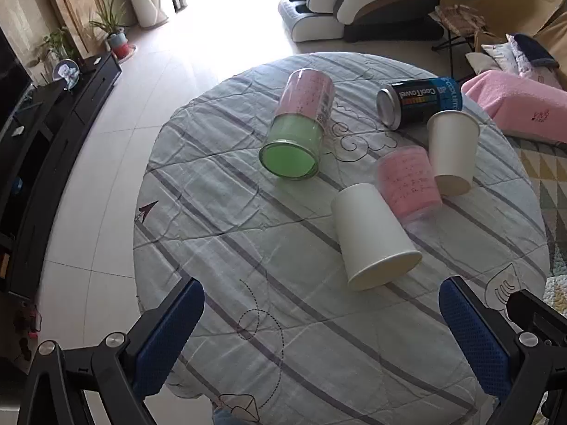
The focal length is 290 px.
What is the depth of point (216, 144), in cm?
34.2
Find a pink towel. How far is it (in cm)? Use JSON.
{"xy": [524, 106], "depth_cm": 69.3}
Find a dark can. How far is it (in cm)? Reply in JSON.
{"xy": [406, 102], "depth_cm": 32.2}
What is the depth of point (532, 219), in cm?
30.9
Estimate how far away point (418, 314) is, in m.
0.255
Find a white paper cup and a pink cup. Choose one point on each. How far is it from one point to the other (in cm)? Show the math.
White paper cup: at (378, 252), depth ≈ 22.0 cm
Pink cup: at (406, 183), depth ≈ 27.2 cm
Gap in the image plane ≈ 7.0 cm
Depth gap = 27.2 − 22.0 = 5.2 cm
Total distance = √(gap in the image plane² + depth gap²) = √(7.0² + 5.2²) = 8.7 cm
